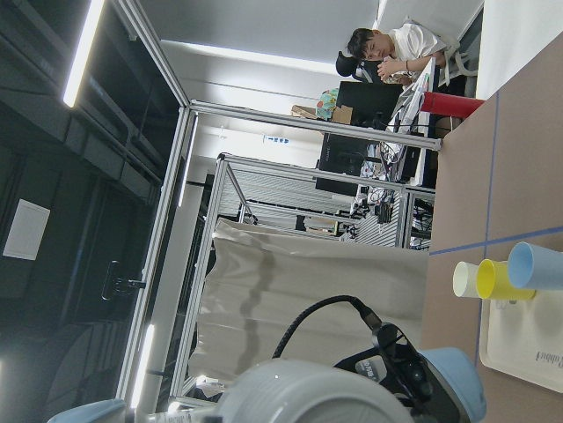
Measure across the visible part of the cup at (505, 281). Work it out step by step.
True size ~ 6.8 cm
Opposite edges: (505, 262), (505, 299)
Apparent size = 299 - 262 = 37 px
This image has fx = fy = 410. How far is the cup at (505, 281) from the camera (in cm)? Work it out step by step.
Distance from the camera = focal length * true size / apparent size = 410 * 6.8 / 37 = 75.4 cm
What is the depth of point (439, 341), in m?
1.161
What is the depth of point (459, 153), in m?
1.242
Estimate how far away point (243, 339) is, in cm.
191.0
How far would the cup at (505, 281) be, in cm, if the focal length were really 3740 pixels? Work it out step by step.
Distance from the camera = focal length * true size / apparent size = 3740 * 6.8 / 37 = 687.4 cm
